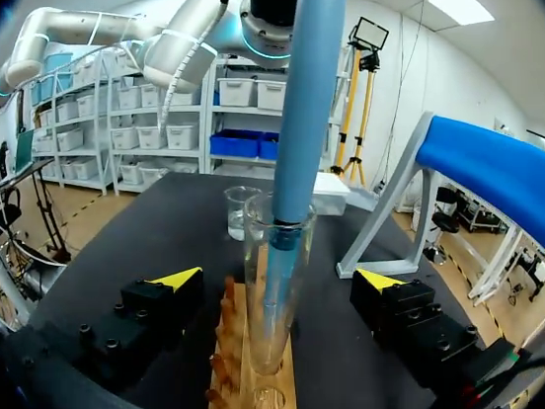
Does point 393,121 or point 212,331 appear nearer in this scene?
point 212,331

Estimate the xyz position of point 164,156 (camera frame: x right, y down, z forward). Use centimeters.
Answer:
(-119.5, -51.7, 203.6)

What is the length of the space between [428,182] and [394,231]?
23.5 cm

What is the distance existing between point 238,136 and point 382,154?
1.713m

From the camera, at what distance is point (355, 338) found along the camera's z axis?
20.5 centimetres

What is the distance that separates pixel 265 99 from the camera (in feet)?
4.868

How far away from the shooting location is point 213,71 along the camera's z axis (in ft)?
4.674

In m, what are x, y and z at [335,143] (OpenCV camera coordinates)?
(0.668, -0.649, 2.095)

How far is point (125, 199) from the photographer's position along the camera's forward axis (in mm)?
1898

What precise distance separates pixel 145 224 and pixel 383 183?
2546 millimetres

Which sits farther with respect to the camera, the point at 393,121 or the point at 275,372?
the point at 393,121

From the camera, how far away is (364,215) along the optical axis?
0.503m

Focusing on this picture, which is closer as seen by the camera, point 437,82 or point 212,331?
point 212,331

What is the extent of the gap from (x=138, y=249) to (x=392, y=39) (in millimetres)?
2922

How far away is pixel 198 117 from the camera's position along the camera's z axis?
2.003 m

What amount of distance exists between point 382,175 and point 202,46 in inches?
102.76

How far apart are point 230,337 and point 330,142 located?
216.2cm

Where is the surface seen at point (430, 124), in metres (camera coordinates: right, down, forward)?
(0.200, -0.100, 0.193)

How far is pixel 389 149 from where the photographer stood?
217.6 cm

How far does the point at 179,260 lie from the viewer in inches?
12.08

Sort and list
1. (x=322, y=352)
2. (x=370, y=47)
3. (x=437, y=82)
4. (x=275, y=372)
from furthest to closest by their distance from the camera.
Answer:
1. (x=437, y=82)
2. (x=370, y=47)
3. (x=322, y=352)
4. (x=275, y=372)

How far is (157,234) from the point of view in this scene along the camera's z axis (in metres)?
0.354

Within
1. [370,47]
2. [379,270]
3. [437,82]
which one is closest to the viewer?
[379,270]
